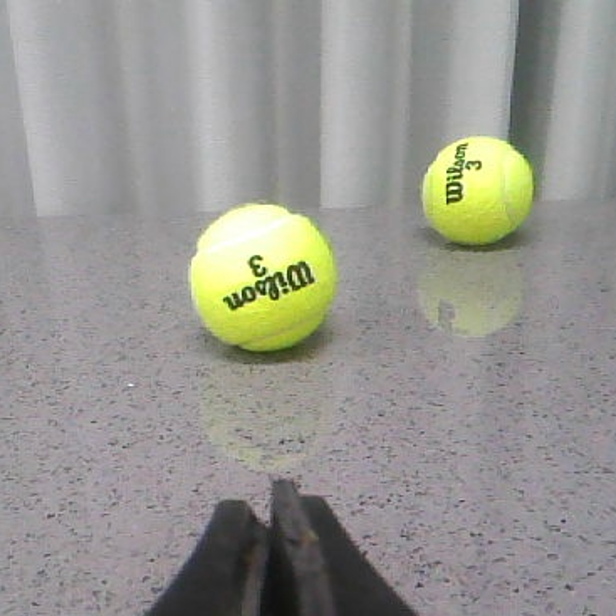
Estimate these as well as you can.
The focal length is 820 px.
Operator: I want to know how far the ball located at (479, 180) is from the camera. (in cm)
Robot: That's 50.0 cm.
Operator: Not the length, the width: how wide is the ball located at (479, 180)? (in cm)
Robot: 6.7 cm wide.
